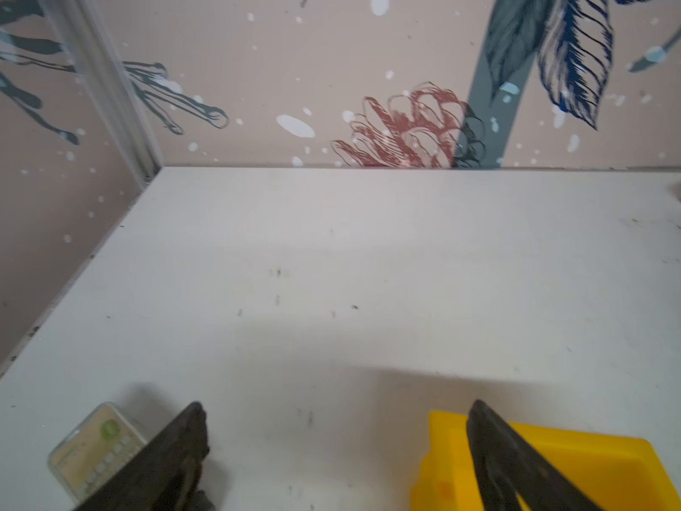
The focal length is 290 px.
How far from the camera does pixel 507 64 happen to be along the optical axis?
42.6 cm

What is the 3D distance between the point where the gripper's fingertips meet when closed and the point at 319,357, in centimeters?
18.4

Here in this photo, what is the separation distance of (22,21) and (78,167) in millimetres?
157

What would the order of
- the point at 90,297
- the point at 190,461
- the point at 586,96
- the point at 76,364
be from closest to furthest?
the point at 190,461 < the point at 76,364 < the point at 90,297 < the point at 586,96

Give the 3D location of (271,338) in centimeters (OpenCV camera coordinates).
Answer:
(-6.9, 7.7, 28.4)

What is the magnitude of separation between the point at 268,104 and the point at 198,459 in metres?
0.475

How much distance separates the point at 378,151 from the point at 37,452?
1.727 feet

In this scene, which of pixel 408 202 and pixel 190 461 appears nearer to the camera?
pixel 190 461

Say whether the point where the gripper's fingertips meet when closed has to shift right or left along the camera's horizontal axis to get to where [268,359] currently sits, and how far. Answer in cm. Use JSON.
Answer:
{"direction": "left", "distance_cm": 6.5}

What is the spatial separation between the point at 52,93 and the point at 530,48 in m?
0.652

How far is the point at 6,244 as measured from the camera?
0.312 meters

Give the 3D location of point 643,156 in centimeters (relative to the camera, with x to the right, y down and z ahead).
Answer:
(53.6, -16.4, 51.6)

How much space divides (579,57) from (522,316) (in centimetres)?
38.5

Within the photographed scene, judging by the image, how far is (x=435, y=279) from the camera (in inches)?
13.21

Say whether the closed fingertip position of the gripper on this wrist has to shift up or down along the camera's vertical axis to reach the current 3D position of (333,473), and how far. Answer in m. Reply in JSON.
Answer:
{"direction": "down", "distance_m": 0.102}

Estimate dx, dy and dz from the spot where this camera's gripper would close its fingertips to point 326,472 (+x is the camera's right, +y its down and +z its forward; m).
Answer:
(-0.008, 0.101, 0.121)

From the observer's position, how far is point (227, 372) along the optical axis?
26.2cm

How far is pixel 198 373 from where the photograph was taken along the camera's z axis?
261 millimetres

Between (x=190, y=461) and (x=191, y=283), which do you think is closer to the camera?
(x=190, y=461)

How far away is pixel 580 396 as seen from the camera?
10.00 inches

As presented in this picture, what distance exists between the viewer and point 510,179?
1.534 ft

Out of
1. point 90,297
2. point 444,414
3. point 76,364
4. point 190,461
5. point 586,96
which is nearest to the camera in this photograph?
point 190,461

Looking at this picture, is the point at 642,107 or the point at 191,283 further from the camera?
the point at 642,107

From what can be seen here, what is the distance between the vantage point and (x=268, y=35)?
398 mm

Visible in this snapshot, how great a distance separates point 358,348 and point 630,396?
236mm

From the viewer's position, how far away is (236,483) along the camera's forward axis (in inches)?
8.31

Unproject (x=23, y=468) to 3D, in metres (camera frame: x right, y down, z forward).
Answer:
(-0.239, 0.150, 0.214)
